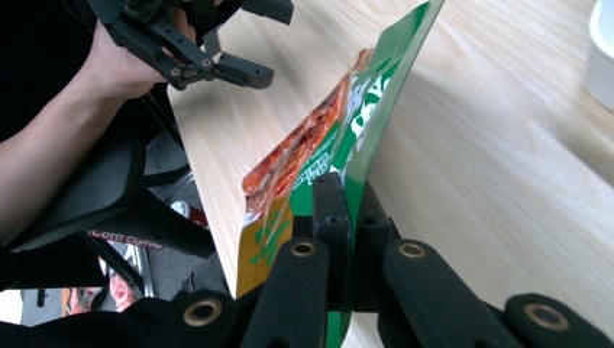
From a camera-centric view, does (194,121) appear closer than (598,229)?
No

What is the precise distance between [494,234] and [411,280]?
0.154 m

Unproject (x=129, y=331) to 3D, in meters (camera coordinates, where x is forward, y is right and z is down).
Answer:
(0.362, -0.205, 0.183)

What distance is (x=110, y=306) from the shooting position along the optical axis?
4.206 ft

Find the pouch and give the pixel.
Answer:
(341,145)

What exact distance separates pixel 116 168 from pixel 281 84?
7.69 inches

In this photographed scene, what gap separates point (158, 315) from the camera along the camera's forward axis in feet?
1.313

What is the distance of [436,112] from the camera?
226 mm

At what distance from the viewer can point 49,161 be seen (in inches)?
12.60

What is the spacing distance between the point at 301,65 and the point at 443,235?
20.4 centimetres

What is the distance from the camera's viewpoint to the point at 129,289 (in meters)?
1.239

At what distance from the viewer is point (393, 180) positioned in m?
0.225

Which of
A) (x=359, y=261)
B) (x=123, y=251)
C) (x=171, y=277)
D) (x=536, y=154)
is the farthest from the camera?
(x=123, y=251)

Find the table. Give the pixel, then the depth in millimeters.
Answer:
(491, 167), 197 millimeters

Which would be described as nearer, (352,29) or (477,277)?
(477,277)

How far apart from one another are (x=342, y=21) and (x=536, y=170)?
0.696 ft

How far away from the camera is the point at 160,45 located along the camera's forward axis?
22.9cm

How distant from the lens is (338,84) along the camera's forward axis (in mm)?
268

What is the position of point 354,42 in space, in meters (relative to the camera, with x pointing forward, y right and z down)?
(0.285, 0.043, -0.119)
